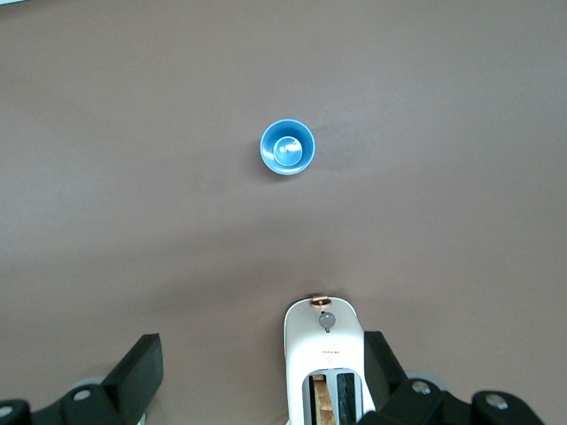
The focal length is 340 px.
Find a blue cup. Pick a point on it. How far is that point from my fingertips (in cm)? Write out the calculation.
Where the fingertips would meet: pixel (263, 338), depth: about 16.4 cm
Blue cup: pixel (288, 142), depth: about 57.7 cm
Forward = object depth - fingertip depth = 57.7 - 16.4 = 41.3 cm
Right of the fingertips: about 1.5 cm
Down from the fingertips: about -18.0 cm
Total distance = sqrt(forward^2 + right^2 + down^2) = sqrt(41.3^2 + 1.5^2 + (-18.0)^2) = 45.1 cm
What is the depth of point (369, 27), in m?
0.585
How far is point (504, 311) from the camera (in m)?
0.644
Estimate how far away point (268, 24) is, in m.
0.589
